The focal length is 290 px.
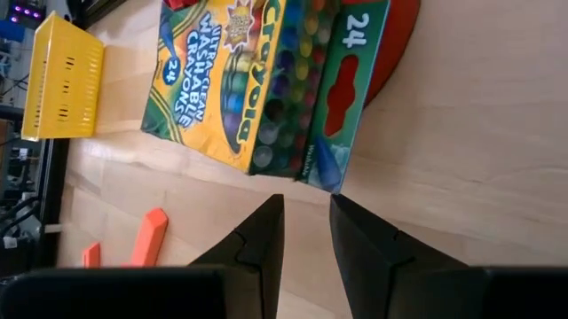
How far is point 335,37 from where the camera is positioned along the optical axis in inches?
4.38

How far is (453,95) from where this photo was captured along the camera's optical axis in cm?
11.0

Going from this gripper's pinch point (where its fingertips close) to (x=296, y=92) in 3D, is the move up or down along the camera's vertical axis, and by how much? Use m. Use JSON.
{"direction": "up", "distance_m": 0.041}

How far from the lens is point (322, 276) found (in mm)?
139

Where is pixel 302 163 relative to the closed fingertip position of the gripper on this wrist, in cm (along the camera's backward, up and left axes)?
(-0.3, 1.6, 0.3)

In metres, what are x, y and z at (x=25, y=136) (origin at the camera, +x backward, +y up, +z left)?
(-0.373, 0.028, 0.336)

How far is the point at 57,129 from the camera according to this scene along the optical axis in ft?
1.155

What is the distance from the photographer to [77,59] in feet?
1.160

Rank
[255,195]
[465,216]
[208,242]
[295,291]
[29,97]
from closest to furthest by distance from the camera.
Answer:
[465,216], [295,291], [255,195], [208,242], [29,97]

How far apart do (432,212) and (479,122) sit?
37mm

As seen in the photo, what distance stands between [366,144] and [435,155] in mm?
29

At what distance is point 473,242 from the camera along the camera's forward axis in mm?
101

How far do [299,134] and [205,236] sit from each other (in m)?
0.128

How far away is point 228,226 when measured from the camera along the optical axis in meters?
0.186

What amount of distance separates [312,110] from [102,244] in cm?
32.2

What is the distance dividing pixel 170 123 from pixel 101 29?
1.160ft

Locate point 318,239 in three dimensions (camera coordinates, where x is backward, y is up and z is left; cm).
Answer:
(-14.2, -4.0, -1.7)

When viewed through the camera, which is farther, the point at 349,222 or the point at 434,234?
the point at 434,234

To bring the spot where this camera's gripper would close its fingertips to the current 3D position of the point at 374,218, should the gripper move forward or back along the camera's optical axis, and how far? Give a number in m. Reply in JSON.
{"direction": "back", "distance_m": 0.027}

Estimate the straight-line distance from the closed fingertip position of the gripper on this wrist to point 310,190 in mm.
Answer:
39

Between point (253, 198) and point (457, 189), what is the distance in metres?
0.108

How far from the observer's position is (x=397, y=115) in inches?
4.84

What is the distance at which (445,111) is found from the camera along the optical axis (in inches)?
4.37

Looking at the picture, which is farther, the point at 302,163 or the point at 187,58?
the point at 187,58

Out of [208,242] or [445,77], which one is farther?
[208,242]

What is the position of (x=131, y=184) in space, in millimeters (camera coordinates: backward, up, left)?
(-286, -27, 151)

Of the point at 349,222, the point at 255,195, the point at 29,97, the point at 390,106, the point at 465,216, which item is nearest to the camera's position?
the point at 349,222
